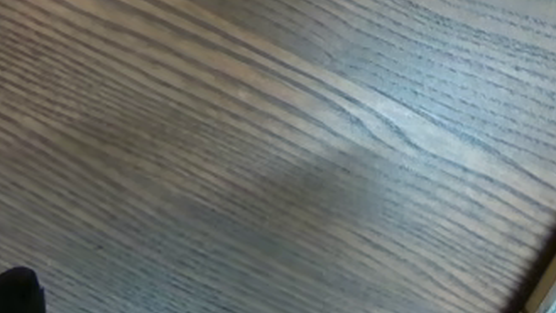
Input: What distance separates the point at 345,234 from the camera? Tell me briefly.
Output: Somewhere near 22.7cm.
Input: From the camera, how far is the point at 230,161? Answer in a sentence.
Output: The point at 230,161 sits about 22.5cm away.
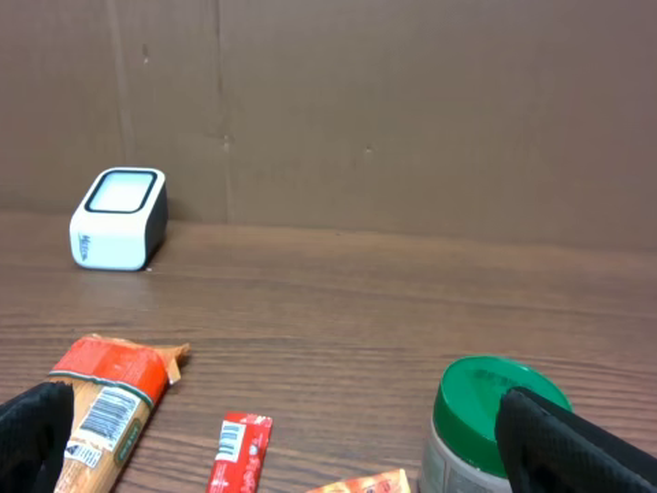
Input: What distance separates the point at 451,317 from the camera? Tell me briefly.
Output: Somewhere near 45.3cm.
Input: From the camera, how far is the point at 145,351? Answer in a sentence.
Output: The point at 145,351 sits about 33.1cm away.
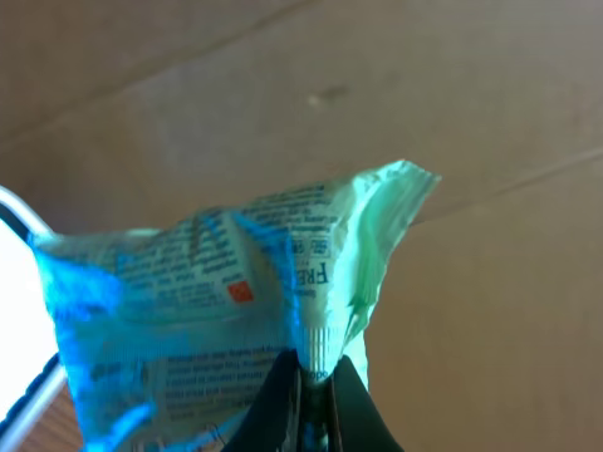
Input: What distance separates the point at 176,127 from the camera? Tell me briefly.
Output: Somewhere near 21.5cm.
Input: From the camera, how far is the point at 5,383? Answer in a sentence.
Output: The point at 5,383 sits about 14.6cm away.
